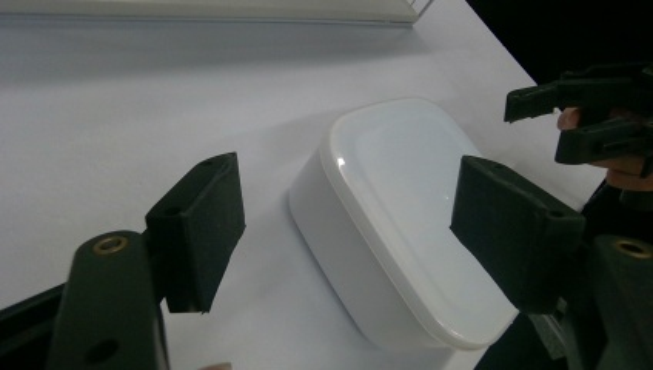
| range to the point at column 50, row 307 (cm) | 6 |
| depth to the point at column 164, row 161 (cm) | 18 |
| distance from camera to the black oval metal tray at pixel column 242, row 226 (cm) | not found |
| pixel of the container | column 401, row 215 |
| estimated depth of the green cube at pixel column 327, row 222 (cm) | not in frame |
